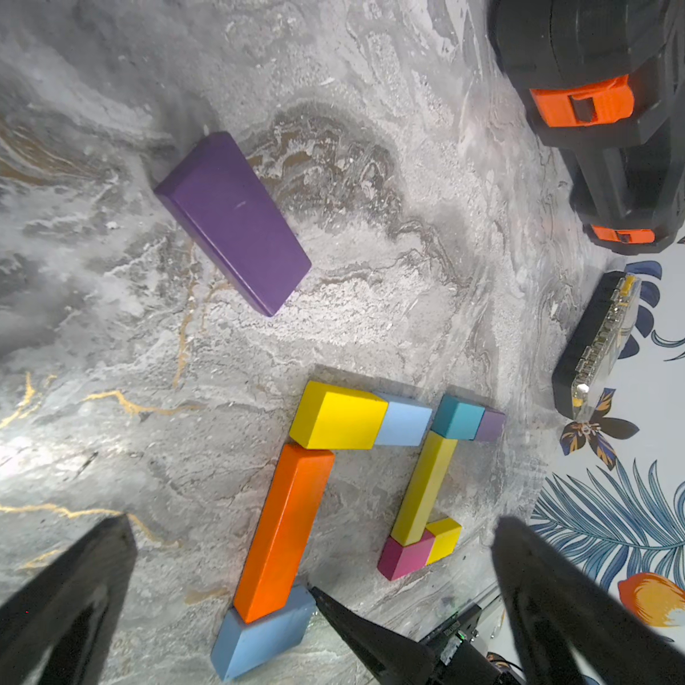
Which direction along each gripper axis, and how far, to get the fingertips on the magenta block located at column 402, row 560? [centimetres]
You'd move 7.4 cm right, 21.5 cm down and 13.7 cm forward.
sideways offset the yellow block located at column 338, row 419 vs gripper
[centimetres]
Just about 1.4 cm right.
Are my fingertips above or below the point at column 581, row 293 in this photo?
The fingertips appear below the point at column 581, row 293 in the photo.
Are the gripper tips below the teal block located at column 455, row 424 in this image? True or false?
True.
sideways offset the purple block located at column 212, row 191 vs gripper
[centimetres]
Just about 3.3 cm left.
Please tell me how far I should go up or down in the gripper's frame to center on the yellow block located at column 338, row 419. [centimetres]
The gripper's vertical error to the yellow block located at column 338, row 419, expressed in its own frame, is 4.6 cm down.
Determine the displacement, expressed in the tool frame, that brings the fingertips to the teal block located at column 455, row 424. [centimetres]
In the end effector's own frame, reaching the teal block located at column 455, row 424 takes a move of 11.7 cm right, 12.0 cm down and 18.1 cm forward.
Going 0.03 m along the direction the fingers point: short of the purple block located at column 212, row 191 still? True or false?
true
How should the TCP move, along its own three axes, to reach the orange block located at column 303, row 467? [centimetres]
In the end effector's own frame, reaching the orange block located at column 303, row 467 takes a move of 0.4 cm left, 6.2 cm down and 8.2 cm forward.
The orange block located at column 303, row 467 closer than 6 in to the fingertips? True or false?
true
